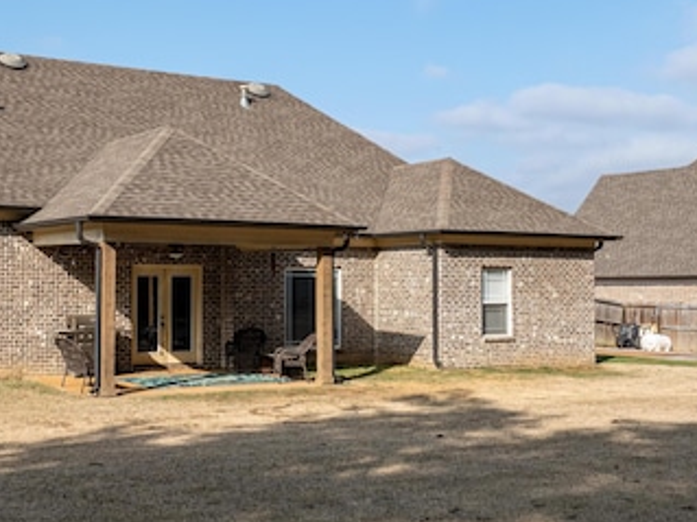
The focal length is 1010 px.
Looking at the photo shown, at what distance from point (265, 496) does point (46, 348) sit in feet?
39.9

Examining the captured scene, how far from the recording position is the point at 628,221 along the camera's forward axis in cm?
4022

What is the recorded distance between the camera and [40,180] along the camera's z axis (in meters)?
20.3

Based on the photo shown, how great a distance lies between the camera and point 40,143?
2153cm

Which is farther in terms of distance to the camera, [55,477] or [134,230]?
[134,230]

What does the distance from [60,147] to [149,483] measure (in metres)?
13.9

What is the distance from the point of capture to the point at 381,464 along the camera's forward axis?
10590mm

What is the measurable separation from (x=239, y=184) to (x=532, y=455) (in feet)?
31.3

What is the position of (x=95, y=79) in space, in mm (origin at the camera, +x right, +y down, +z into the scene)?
(-6276, -4502, 24588)

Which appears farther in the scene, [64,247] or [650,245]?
[650,245]

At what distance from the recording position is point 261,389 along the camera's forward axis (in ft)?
59.4

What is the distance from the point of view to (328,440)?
40.4 ft

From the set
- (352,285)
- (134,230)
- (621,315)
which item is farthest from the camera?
(621,315)

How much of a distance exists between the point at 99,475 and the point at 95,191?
9.20 metres

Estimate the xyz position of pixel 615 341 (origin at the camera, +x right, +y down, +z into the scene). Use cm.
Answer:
(823, 252, 3269)

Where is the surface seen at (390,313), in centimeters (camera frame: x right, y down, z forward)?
(95, 124, 2424)

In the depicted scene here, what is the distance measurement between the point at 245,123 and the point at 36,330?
880 centimetres

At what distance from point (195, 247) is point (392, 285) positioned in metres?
5.23

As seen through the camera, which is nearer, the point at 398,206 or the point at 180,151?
the point at 180,151

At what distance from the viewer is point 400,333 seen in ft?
78.5

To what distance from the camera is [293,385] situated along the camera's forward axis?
18873mm

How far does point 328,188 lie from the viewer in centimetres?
2495

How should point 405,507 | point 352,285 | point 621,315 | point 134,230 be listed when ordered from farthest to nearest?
1. point 621,315
2. point 352,285
3. point 134,230
4. point 405,507
